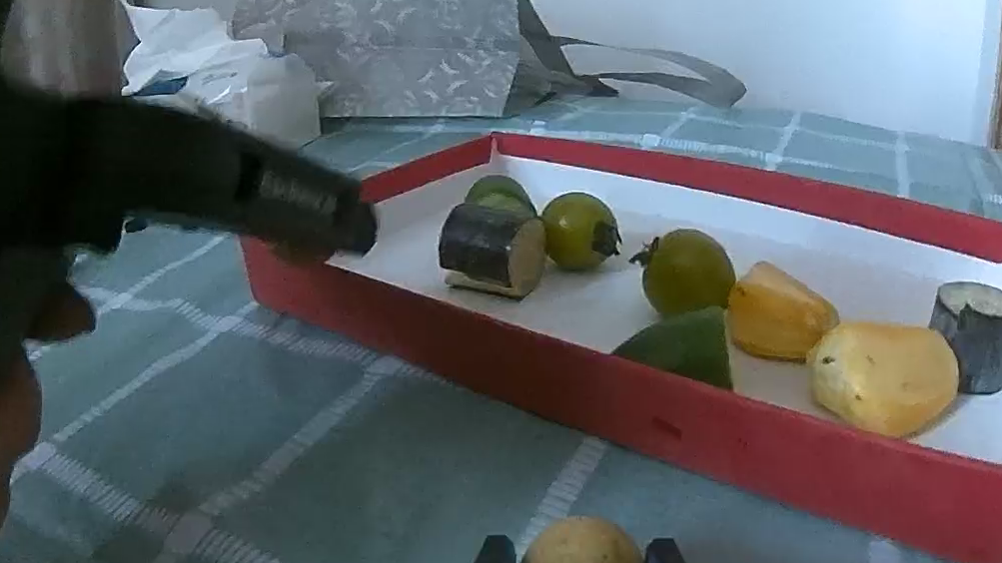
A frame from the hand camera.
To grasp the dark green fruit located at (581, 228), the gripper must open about 3.0 cm.
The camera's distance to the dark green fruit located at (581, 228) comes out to 30.5 cm.
